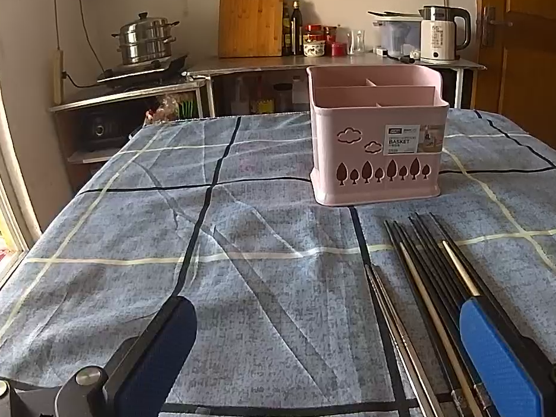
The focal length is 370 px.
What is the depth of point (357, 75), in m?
0.43
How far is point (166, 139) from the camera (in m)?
0.61
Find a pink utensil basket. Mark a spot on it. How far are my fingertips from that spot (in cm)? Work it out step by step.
Where the fingertips would meet: at (329, 293), depth ≈ 13.1 cm
Pink utensil basket: at (378, 122), depth ≈ 37.2 cm
Forward = object depth - fingertip depth = 37.2 - 13.1 = 24.1 cm
Right of the fingertips ≈ 5.1 cm
Down from the fingertips ≈ -11.4 cm
Total distance = √(forward² + right² + down²) = √(24.1² + 5.1² + (-11.4)²) = 27.1 cm
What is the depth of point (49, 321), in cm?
23.2
